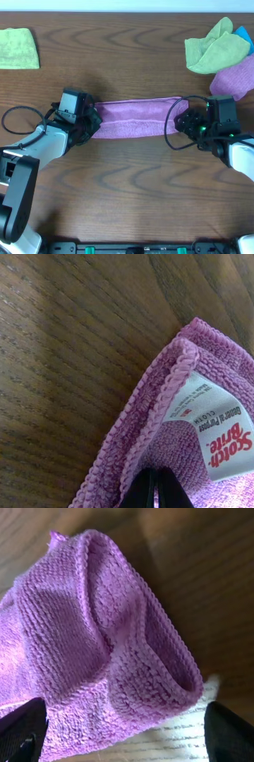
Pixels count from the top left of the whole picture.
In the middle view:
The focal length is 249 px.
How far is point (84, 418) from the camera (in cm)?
8.1
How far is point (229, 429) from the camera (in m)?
0.10
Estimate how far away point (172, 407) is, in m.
0.09
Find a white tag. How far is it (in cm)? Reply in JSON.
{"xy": [222, 433], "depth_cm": 9.6}
